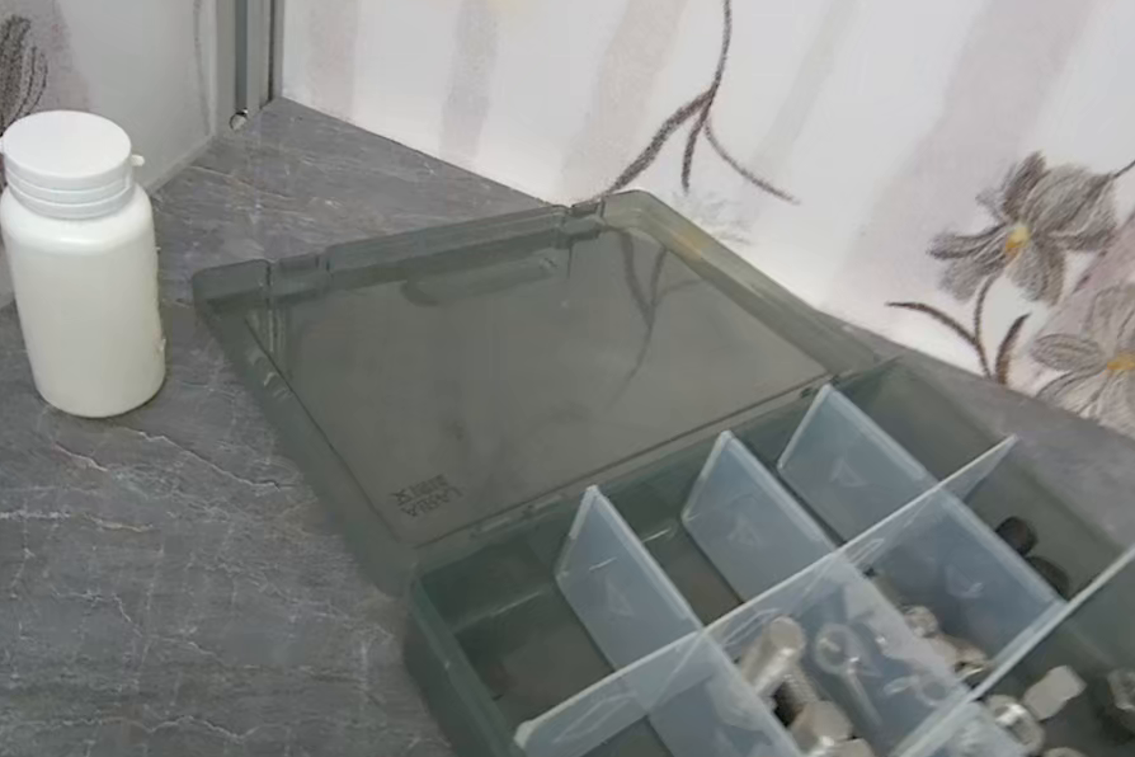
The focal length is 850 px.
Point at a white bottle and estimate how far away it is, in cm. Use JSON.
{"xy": [79, 280], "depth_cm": 30.3}
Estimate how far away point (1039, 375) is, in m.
0.570
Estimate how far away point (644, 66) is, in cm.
52.7
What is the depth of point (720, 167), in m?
0.549
